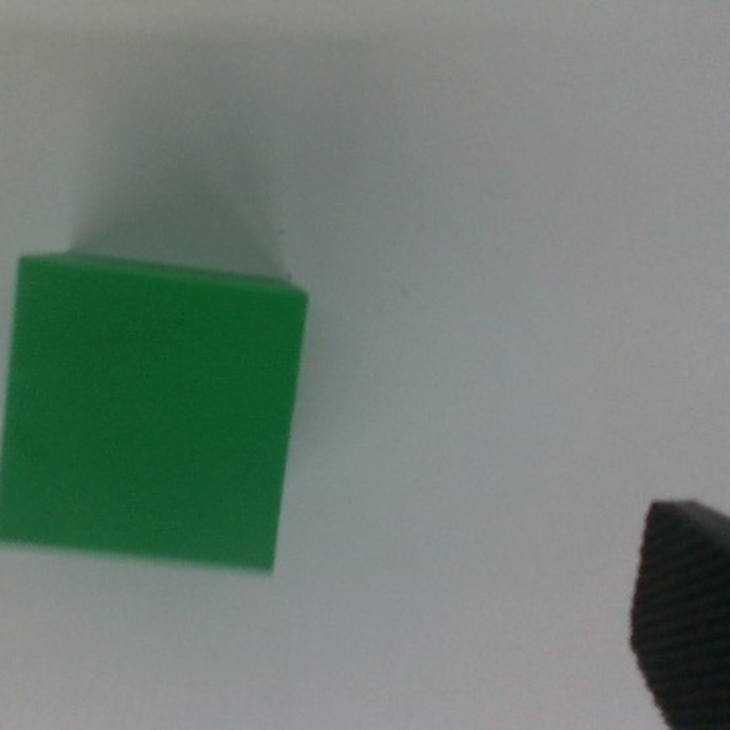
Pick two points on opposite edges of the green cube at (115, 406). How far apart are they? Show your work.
Actual span ~ 4.9 cm
Edge pixels: (7, 394), (291, 426)
Apparent span = sqrt((291 - 7)**2 + (426 - 394)**2) = 286 px
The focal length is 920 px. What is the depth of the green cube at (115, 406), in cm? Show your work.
Distance = focal length * actual span / apparent span = 920 * 4.9 / 286 = 15.8 cm
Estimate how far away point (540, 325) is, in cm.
20.8
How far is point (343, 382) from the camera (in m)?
0.209
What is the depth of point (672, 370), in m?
0.209
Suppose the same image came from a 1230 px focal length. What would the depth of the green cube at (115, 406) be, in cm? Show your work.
Distance = focal length * actual span / apparent span = 1230 * 4.9 / 286 = 21.1 cm
